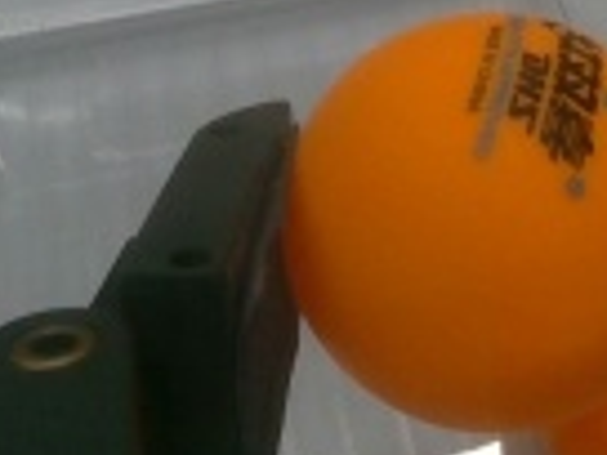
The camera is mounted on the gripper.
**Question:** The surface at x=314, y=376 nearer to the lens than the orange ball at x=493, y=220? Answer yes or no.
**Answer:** No

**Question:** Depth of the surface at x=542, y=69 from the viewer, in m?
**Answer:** Around 0.075 meters.

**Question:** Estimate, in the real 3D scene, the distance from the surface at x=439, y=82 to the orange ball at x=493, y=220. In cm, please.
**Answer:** I'd say 1.2 centimeters.

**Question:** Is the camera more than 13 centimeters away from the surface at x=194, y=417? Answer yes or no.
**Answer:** No

